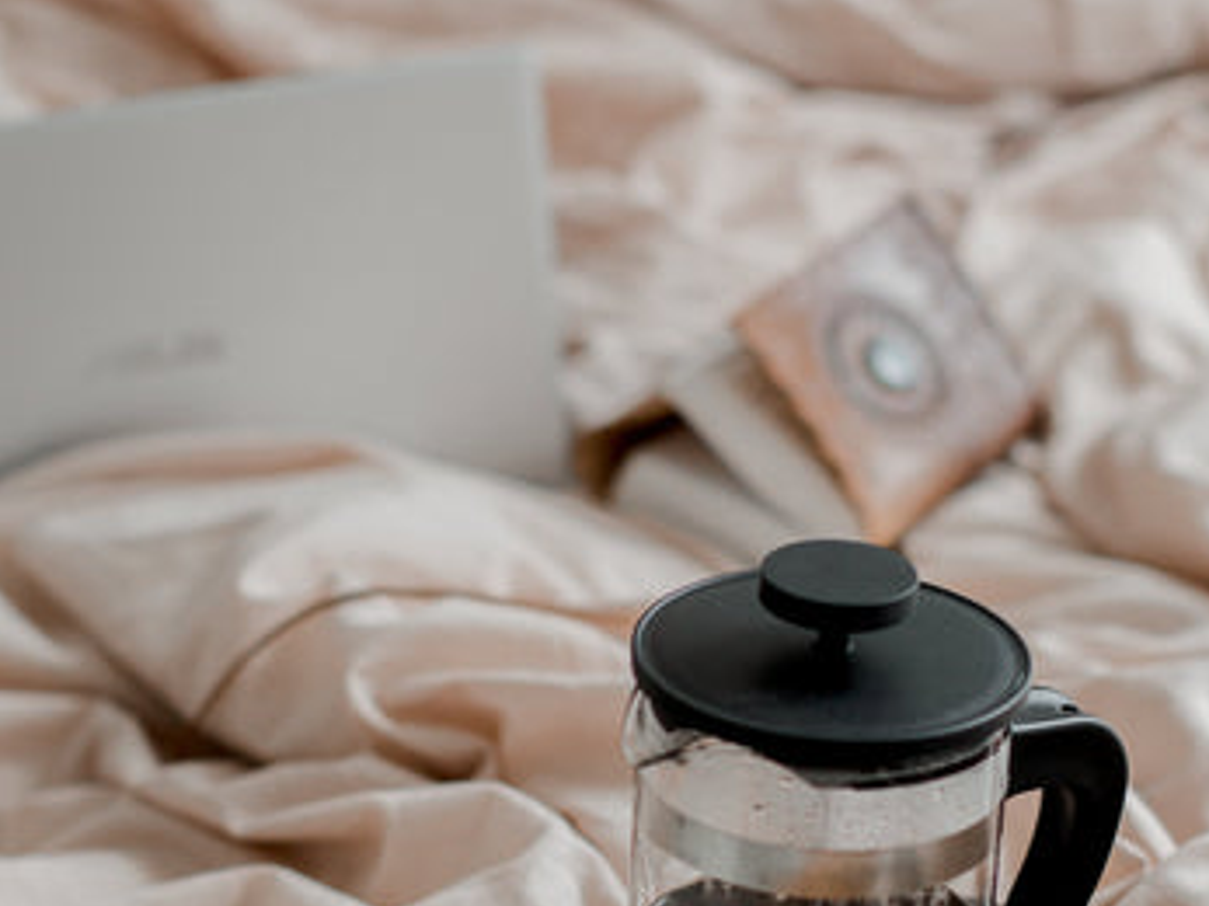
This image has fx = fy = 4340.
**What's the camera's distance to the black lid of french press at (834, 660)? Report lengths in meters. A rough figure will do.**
1.05 meters.

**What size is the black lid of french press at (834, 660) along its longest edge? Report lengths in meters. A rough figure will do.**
0.10 meters.

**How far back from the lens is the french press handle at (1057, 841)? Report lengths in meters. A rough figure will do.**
1.13 meters.

